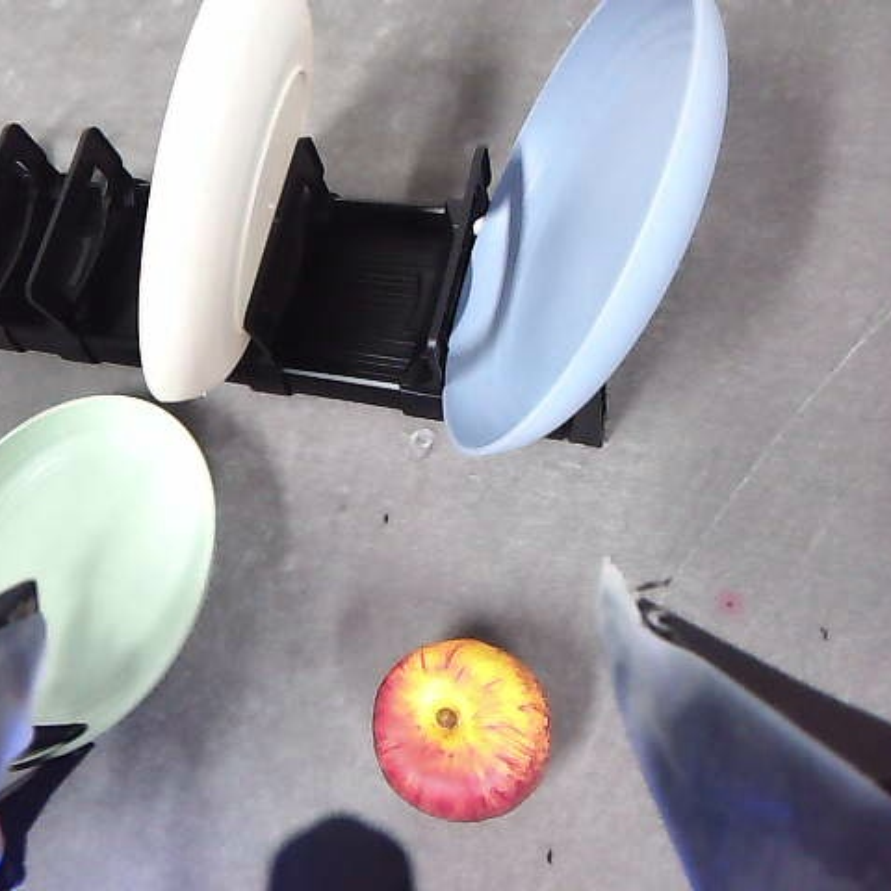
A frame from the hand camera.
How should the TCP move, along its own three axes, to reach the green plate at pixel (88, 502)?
Left by 0.134 metres / down by 0.129 metres / forward by 0.312 metres
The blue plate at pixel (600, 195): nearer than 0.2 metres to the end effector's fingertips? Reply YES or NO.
NO
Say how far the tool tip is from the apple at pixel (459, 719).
0.216 metres
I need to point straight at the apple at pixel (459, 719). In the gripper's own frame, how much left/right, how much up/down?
Right by 0.051 metres / down by 0.147 metres
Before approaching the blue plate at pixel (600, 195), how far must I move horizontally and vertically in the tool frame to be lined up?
Right by 0.113 metres / up by 0.042 metres
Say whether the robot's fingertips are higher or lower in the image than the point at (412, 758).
Higher
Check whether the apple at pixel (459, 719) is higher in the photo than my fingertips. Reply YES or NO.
NO
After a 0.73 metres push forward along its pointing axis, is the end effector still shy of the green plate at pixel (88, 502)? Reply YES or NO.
NO
